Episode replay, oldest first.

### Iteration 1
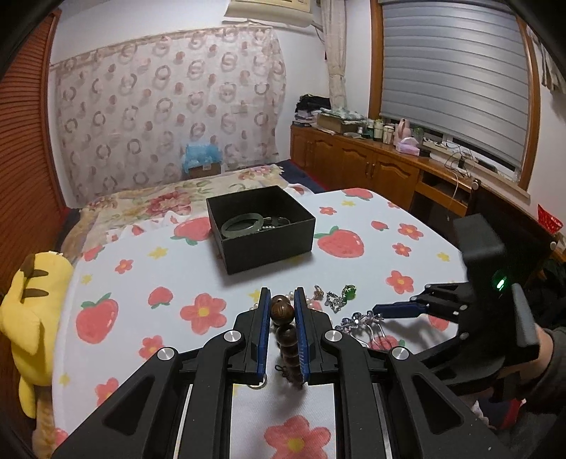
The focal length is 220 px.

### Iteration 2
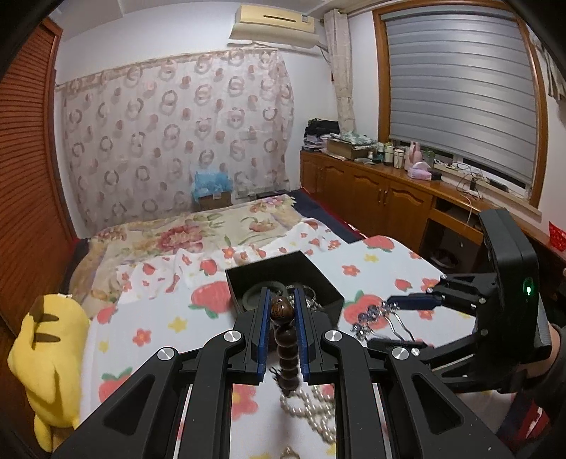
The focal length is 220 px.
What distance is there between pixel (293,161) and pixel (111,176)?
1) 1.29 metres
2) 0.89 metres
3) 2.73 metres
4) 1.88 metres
4
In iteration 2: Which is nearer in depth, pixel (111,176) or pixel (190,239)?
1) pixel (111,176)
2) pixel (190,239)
2
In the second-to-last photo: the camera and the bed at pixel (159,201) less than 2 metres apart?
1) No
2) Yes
2
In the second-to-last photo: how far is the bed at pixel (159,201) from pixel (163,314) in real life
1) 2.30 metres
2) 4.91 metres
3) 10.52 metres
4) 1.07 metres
4
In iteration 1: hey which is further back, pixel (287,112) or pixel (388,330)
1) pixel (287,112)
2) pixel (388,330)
1
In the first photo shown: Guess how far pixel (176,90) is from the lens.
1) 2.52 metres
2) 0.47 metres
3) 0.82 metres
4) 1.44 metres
4
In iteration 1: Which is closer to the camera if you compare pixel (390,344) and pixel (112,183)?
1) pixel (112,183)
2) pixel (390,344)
2
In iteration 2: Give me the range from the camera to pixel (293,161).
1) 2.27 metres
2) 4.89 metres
1
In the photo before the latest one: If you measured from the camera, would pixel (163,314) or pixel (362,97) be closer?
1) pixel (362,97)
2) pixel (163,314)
2
